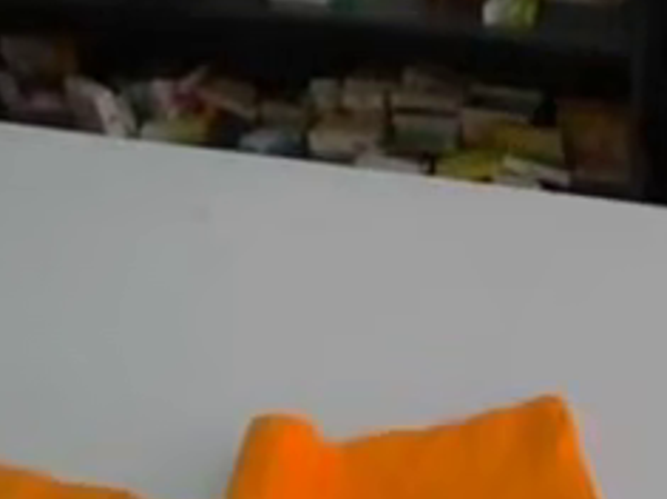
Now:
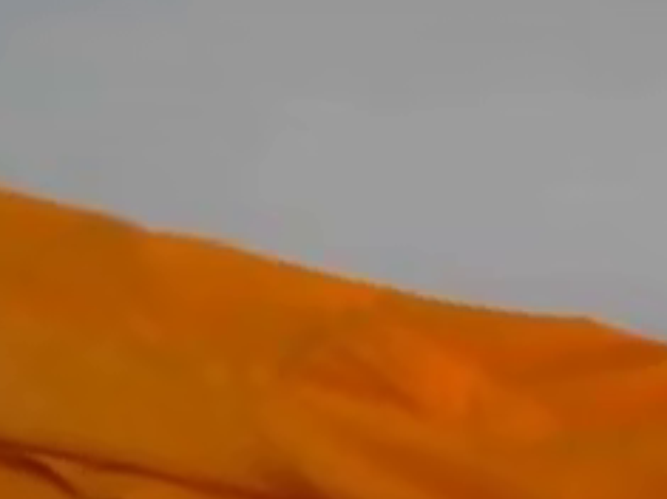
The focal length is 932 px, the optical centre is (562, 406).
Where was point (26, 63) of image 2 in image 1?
out of view
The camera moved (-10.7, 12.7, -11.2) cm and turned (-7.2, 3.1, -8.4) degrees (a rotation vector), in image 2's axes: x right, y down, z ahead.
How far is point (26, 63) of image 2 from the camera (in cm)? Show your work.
Match in image 1: out of view, so can't triangulate
Depth by eye ≈ 42.5 cm
